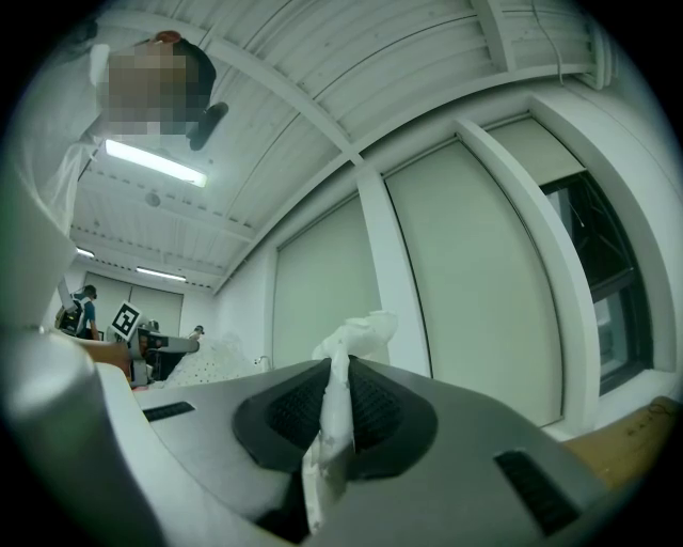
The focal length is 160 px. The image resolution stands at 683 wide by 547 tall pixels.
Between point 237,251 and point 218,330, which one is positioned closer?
point 237,251

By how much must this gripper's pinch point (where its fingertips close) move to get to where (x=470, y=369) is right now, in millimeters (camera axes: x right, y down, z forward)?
(724, 468, 596)

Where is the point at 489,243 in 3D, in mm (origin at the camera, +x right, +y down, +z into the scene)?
(890, -208, 777)

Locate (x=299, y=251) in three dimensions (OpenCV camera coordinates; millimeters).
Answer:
(-552, -320, 1972)

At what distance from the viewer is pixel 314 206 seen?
5.643ft

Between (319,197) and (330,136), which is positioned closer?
(330,136)

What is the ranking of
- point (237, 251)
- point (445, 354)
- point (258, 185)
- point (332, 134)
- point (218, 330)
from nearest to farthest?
point (445, 354)
point (332, 134)
point (258, 185)
point (237, 251)
point (218, 330)

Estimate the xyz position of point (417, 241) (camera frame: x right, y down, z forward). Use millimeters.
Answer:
(531, -251, 1080)

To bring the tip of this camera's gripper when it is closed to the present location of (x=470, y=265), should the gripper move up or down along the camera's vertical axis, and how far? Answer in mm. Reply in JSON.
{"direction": "up", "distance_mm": 124}

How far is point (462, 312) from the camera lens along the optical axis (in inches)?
31.90

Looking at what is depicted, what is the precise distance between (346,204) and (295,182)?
2.192 ft

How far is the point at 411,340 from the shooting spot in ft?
2.767

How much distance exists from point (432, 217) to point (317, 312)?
127.9cm

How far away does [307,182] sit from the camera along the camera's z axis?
1.533m

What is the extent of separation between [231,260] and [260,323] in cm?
187.3

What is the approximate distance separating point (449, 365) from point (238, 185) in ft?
8.432

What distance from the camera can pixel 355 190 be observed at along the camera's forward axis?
156.7 centimetres

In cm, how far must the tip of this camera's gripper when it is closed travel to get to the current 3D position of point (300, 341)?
166.3

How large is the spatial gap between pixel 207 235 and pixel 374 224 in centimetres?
267.3

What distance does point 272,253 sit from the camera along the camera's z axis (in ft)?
7.366

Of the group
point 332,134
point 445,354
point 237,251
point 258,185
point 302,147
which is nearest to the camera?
point 445,354

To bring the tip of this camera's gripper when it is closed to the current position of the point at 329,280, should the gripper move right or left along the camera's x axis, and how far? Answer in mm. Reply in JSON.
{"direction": "left", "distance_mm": 128}

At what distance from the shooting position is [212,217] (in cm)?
181.9

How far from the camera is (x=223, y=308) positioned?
320.1 cm

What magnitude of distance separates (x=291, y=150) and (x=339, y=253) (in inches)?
45.64

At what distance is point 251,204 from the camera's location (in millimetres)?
1855

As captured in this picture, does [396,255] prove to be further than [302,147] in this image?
No
